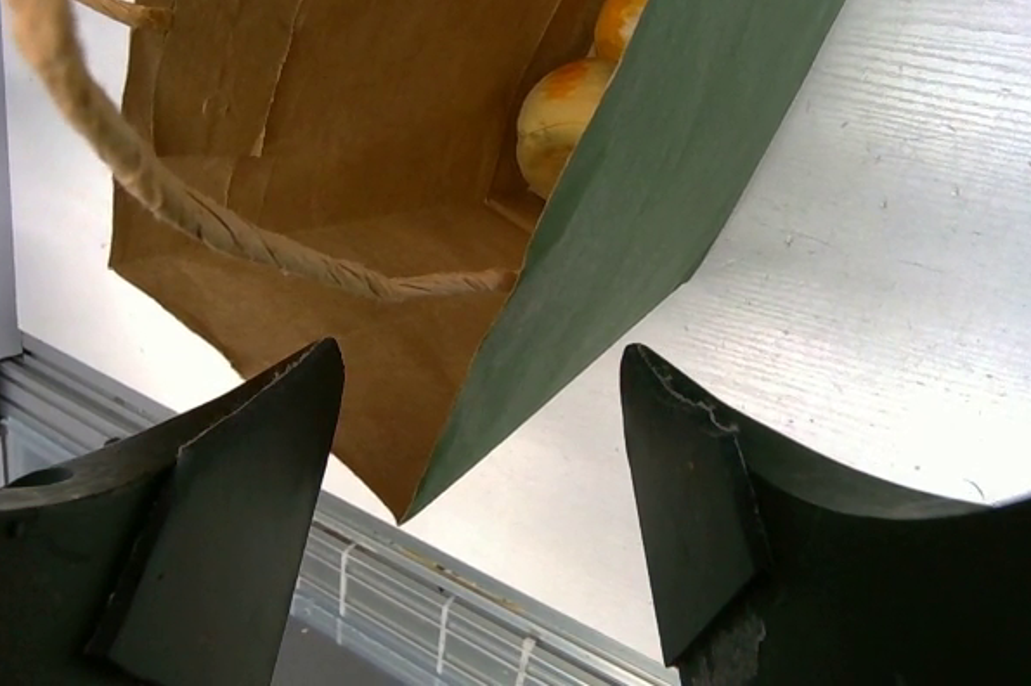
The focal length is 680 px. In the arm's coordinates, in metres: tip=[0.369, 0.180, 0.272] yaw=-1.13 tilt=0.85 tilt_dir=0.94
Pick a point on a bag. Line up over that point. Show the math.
Bag: pixel (352, 18)
Going straight down, the gripper lands at: (552, 322)
Error right in the picture ~ -0.081 m
Error up in the picture ~ 0.089 m
Picture right, in the arm's axes = (cos(yaw), sin(yaw)) = (cos(-1.13), sin(-1.13)) = (0.427, -0.904)
Picture up, in the arm's axes = (-sin(yaw), cos(yaw)) = (0.904, 0.427)
Move = error right * picture right + error up * picture up = -0.081 * (0.427, -0.904) + 0.089 * (0.904, 0.427) = (0.046, 0.111) m
New position = tip + move = (0.369, 0.180) + (0.046, 0.111) = (0.415, 0.291) m
Length of the move = sqrt(0.046**2 + 0.111**2) = 0.120 m
Lined up before the move (within 0.02 m)? 0.120 >= 0.02, so no
